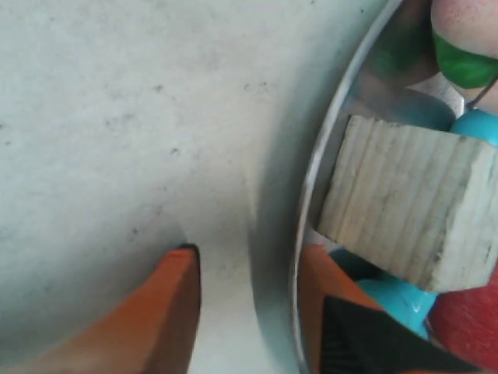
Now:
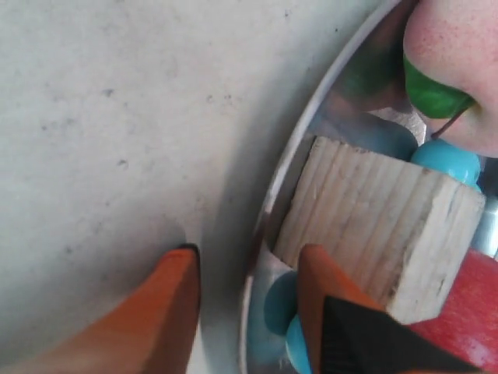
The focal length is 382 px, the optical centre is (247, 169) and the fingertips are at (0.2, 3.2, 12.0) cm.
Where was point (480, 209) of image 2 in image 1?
out of view
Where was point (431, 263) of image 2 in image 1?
[476, 230]
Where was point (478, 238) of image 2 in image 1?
out of view
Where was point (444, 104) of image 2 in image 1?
[478, 73]
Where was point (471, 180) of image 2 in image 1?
out of view
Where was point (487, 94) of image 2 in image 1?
out of view
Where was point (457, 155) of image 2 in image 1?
[496, 124]
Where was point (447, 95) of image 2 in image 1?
[480, 64]
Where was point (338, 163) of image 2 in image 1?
[375, 139]
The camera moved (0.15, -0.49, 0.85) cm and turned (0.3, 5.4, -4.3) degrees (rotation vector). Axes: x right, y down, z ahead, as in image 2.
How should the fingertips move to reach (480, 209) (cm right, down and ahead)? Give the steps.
Same point in image 1: out of view, so can't triangulate
Estimated depth ≈ 14.2 cm
Right of the camera ≈ 8.5 cm
Down from the camera ≈ 1.5 cm
Offset = (right, down, depth) − fingertips = (8.5, 1.5, 14.2) − (0.2, 3.2, 12.0) = (8.3, -1.7, 2.2) cm
Between the fingers? no
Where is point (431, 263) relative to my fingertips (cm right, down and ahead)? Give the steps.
Same point in image 1: (476, 230)
Lens distortion: small
Without the rotation = (476, 230) rotated by (-0.3, -5.4, 4.3) degrees = (425, 244)
Shift in y = 244 − 263 = -19 px
Pixels from centre = 244 − 169 = 75 px
Depth = (focal length × move down − pixels from centre × move ahead) / shift = (382 × (-0.49) − 75 × 0.85) / (-19) = (-187.18 − 63.75) / (-19) = -250.93 / (-19) = 13.2 cm
Right of the camera = (x − centre x) × depth / focal length = (431 − 247) × 13.2 / 382 = 6.4 cm
Down from the camera = (y − centre y) × depth / focal length = (263 − 169) × 13.2 / 382 = 3.2 cm
Offset = (right, down, depth) − fingertips = (6.4, 3.2, 13.2) − (0.2, 3.2, 12.0) = (6.2, 0.0, 1.2) cm
Between the fingers? no
